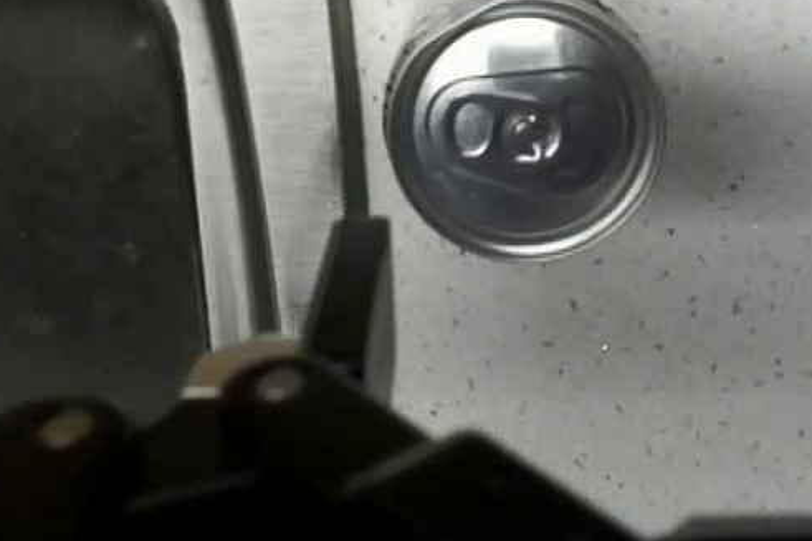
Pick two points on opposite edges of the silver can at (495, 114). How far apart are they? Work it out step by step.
Real size ≈ 5.3 cm
Endpoints: (396, 171), (633, 36)
Size in pixels = sqrt((633 - 396)^2 + (171 - 36)^2) = 273 px
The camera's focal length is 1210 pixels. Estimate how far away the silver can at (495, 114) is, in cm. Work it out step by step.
Distance = focal length * real size / size in pixels = 1210 * 5.3 / 273 = 23.5 cm
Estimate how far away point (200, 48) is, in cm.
34.0
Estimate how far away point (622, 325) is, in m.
0.357
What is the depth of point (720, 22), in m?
0.334
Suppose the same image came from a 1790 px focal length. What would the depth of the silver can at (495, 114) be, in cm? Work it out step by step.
Distance = focal length * real size / size in pixels = 1790 * 5.3 / 273 = 34.8 cm
